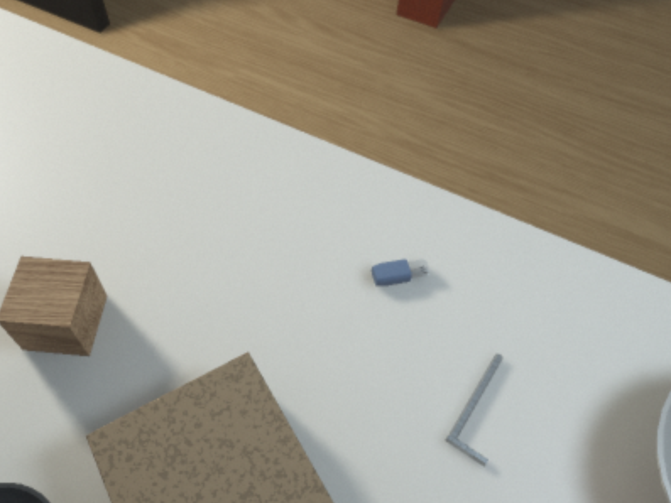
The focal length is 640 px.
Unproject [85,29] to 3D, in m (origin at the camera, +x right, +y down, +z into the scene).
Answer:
(-0.638, -0.567, 1.563)

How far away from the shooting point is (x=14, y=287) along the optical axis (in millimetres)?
426

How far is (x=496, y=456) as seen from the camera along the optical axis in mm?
439

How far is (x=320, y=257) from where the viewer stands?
51.3 centimetres

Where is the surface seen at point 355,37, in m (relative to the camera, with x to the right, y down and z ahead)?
(0.049, -0.538, 1.593)

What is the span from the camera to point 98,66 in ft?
2.02

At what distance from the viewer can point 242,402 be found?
0.40 metres

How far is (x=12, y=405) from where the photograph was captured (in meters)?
0.43

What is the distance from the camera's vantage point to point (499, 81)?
1.53m

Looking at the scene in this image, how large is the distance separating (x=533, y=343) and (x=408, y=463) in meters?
0.13

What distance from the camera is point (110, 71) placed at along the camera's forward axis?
0.61 meters
